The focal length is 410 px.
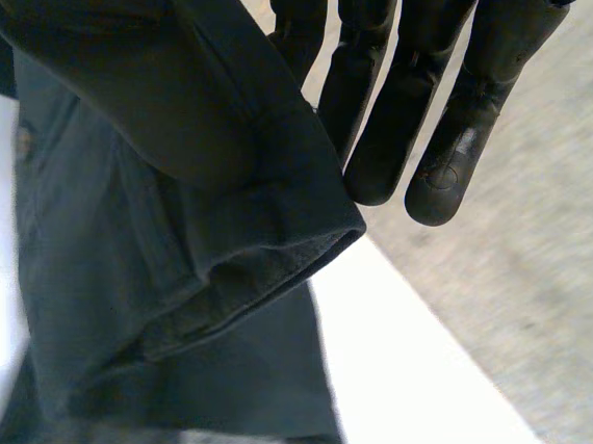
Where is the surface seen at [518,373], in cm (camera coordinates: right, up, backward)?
(34.2, -23.4, -62.4)

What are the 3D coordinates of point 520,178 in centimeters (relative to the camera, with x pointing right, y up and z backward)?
(33.6, 6.6, -60.2)

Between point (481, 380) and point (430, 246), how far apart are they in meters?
0.218

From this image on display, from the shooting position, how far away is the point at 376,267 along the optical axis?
2.153ft

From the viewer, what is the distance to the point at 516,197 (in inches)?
23.86

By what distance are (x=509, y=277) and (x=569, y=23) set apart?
0.375 meters

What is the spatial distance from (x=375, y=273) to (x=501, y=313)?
20.6cm

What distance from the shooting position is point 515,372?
2.053 feet

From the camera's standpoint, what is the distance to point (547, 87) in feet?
1.889

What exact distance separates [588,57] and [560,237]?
0.836ft

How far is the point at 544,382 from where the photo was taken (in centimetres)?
60.7

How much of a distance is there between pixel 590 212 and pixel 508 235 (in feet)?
0.364

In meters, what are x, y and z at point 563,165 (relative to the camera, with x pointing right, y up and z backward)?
(0.384, 0.081, -0.574)

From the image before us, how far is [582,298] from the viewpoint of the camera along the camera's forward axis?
22.69 inches

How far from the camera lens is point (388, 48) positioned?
0.679m

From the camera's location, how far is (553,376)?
0.601 meters

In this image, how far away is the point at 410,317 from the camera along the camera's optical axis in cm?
61.6

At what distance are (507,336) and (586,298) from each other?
12.3 cm
